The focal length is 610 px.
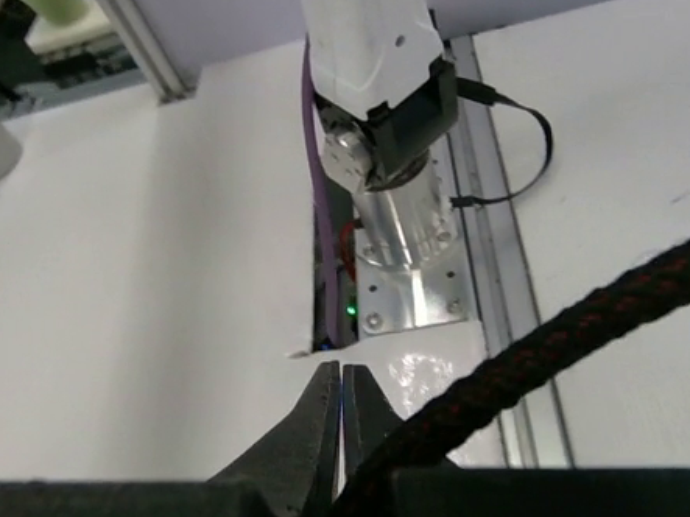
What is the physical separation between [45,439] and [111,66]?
65.2 cm

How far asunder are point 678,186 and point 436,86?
0.736 feet

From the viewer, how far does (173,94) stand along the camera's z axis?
710 mm

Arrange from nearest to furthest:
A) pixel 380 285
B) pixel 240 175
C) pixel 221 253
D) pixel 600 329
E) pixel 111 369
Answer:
pixel 600 329 < pixel 380 285 < pixel 111 369 < pixel 221 253 < pixel 240 175

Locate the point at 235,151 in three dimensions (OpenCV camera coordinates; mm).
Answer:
(-110, -108, 623)

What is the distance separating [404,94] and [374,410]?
27.3 cm

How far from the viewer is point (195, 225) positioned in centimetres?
57.9

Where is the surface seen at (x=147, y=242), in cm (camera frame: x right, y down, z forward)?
(-18.9, -1.5, 58.5)

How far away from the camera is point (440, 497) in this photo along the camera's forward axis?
0.034m

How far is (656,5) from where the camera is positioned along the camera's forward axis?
1.907 ft

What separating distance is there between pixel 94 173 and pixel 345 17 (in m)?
0.456

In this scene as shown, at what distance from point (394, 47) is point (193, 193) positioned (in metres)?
0.333

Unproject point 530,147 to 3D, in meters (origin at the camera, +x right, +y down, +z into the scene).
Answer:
(0.158, -0.095, 0.522)

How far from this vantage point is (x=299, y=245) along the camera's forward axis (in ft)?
1.731

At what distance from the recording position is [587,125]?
0.519 metres

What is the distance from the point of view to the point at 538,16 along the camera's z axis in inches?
26.00

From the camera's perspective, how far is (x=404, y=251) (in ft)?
1.518

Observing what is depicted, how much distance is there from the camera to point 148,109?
2.337 feet

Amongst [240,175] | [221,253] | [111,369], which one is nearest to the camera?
[111,369]

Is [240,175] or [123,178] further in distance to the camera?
[123,178]

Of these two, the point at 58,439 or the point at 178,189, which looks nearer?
the point at 58,439

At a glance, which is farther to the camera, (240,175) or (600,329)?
(240,175)

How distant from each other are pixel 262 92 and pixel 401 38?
36.8 cm
